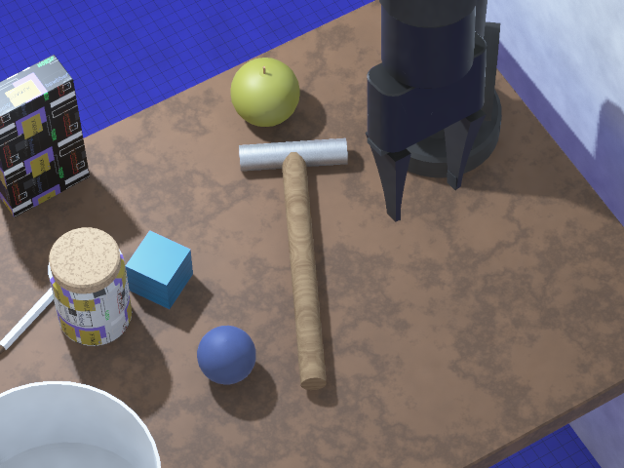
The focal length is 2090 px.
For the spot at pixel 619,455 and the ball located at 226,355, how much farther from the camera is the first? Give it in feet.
2.0 ft
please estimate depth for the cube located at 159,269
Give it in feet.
6.7 ft
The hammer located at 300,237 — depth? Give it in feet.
6.8 ft
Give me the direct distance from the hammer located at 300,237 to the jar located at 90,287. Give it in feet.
0.8 ft
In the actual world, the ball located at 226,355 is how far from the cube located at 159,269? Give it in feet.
0.4 ft
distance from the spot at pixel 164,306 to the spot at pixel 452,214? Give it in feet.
1.0 ft
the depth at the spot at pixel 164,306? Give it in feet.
6.8 ft
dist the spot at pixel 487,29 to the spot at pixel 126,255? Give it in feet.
1.4 ft
